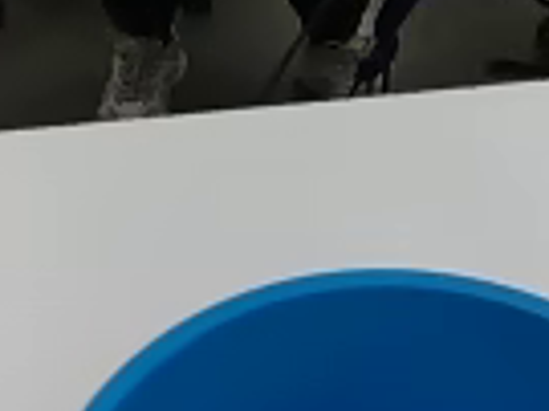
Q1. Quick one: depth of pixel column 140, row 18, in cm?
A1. About 181.7 cm

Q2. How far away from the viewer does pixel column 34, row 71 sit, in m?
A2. About 2.064 m

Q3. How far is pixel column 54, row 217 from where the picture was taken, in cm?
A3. About 49.1 cm

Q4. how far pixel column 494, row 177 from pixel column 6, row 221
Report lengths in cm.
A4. About 19.9 cm

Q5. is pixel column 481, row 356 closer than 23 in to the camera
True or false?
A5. True

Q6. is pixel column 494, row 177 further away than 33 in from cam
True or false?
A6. False

